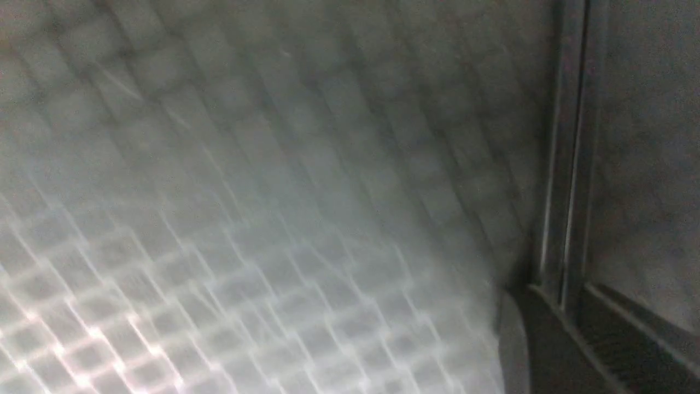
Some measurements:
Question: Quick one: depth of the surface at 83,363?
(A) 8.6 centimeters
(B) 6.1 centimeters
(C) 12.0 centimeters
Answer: (C) 12.0 centimeters

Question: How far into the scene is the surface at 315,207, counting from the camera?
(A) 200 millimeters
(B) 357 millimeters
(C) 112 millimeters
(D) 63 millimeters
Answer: (C) 112 millimeters

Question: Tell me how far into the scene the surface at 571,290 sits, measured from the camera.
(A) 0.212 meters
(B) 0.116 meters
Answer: (B) 0.116 meters

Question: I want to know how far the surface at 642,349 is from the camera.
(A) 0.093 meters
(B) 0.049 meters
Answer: (A) 0.093 meters

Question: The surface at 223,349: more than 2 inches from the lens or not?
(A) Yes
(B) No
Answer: (A) Yes

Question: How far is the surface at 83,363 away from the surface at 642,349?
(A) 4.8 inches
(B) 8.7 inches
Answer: (A) 4.8 inches

